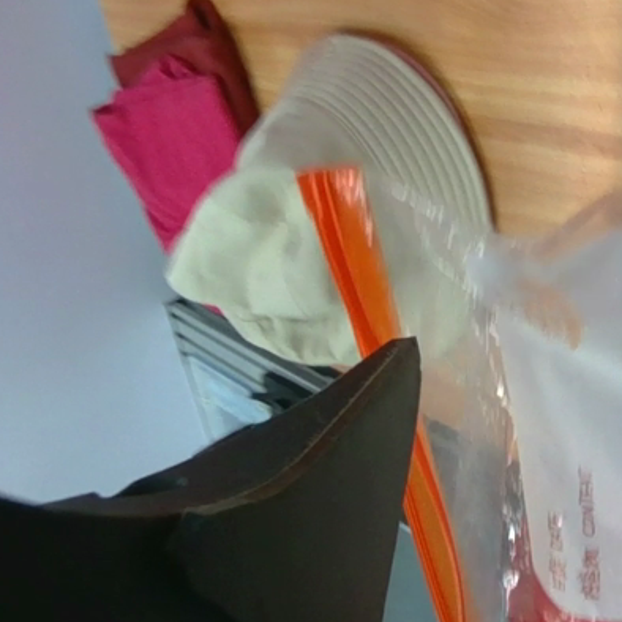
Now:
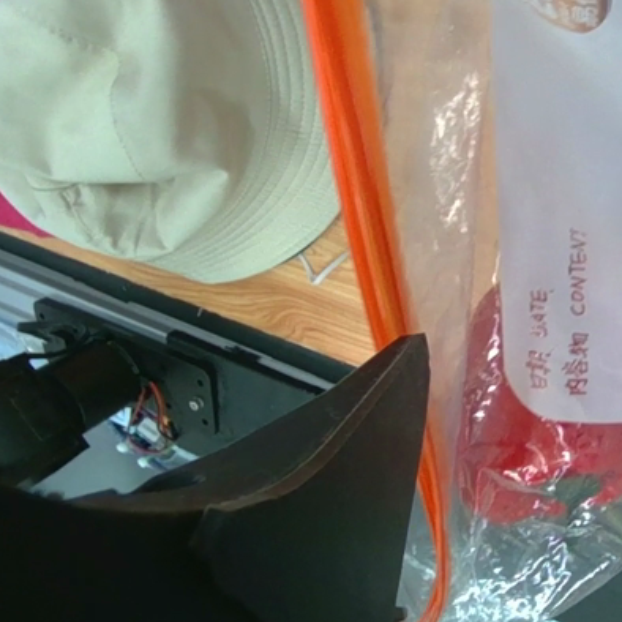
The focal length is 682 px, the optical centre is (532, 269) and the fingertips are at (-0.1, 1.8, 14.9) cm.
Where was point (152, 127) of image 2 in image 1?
[310, 280]
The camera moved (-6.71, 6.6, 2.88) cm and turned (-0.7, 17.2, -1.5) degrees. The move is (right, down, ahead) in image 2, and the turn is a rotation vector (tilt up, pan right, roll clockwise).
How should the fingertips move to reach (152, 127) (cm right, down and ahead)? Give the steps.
In image 1: (310, 280)
Lens distortion: small
With the camera's turn undone = (310, 280) rotated by (0.7, -17.2, 1.5) degrees = (50, 263)
Parallax in y = 263 - 127 = 136 px
Pixels from centre = 263 - 269 = -6 px
Depth = (focal length * move down - pixels from centre * move ahead) / parallax = (682 * 6.6 - (-6) * 2.88) / 136 = (4501.2 - (-17.28)) / 136 = 4518.48 / 136 = 33.2 cm
Right of the camera ≈ -18.7 cm
Down from the camera ≈ -7.0 cm
Offset = (right, down, depth) - fingertips = (-18.7, -7.0, 33.2) - (-0.1, 1.8, 14.9) = (-18.6, -8.8, 18.3) cm
Would the fingertips close on that exact spot? no
